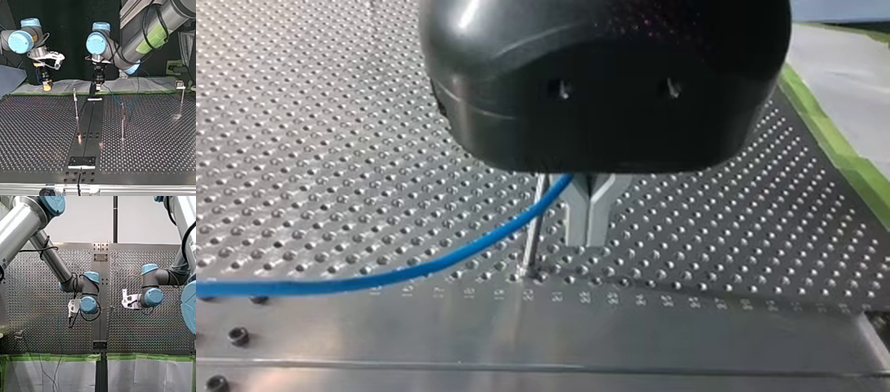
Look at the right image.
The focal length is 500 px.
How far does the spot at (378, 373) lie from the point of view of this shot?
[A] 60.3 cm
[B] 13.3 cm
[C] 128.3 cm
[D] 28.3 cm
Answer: [D] 28.3 cm
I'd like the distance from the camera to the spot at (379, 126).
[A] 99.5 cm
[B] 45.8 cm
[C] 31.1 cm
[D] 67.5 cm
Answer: [B] 45.8 cm
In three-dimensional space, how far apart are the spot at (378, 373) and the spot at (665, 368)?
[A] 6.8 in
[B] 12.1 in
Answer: [A] 6.8 in
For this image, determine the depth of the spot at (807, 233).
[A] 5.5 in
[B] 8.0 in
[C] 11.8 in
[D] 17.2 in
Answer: [D] 17.2 in
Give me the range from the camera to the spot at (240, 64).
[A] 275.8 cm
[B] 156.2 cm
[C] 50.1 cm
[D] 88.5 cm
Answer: [C] 50.1 cm
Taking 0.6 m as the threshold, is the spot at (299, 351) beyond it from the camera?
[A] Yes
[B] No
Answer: [B] No
